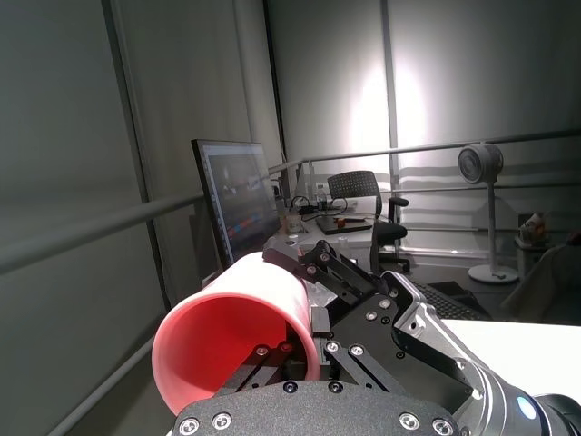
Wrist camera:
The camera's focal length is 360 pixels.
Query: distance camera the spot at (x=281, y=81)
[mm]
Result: The spot at (x=281, y=81) sits about 3157 millimetres away.
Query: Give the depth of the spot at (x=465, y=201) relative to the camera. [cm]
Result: Maybe 284.3 centimetres.
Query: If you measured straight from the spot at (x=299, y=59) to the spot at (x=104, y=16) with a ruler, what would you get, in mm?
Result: 2169 millimetres or so.
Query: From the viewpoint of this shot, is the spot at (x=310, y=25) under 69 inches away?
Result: No.
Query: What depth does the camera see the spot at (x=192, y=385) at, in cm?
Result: It's about 16.6 centimetres away.
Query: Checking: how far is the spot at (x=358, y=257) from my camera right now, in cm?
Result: The camera is 144.9 centimetres from the spot at (x=358, y=257).
